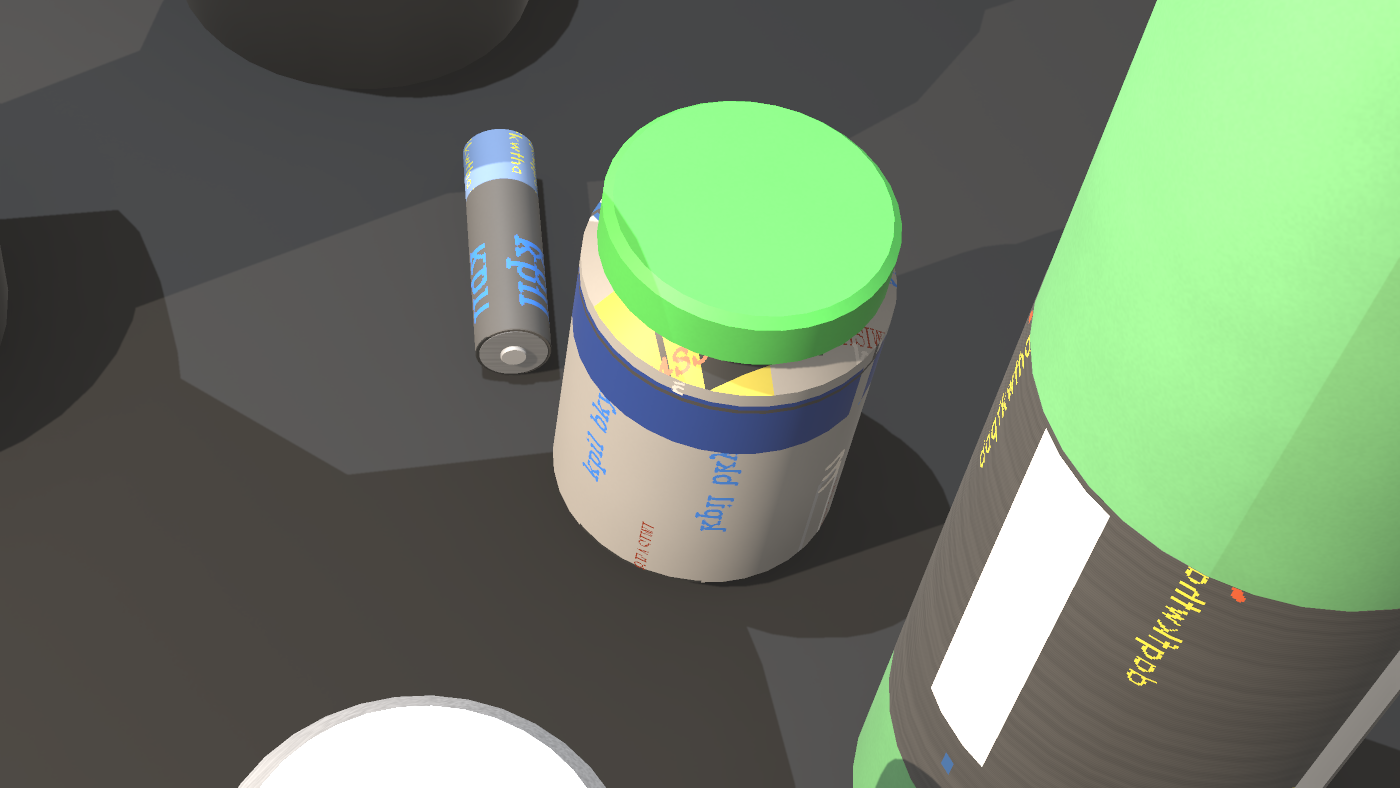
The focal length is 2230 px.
Compare the depth of the surface at (x=1325, y=172) and the jar at pixel (x=723, y=338); which is closer to the camera?
Answer:
the surface at (x=1325, y=172)
Distance from camera: which is greater, the surface at (x=1104, y=471) or the battery at pixel (x=506, y=253)?
Answer:
the battery at pixel (x=506, y=253)
am i right that the surface at (x=677, y=443) is further from camera than the surface at (x=419, y=24)
Write 1 for yes and 0 for no.
Answer:
0
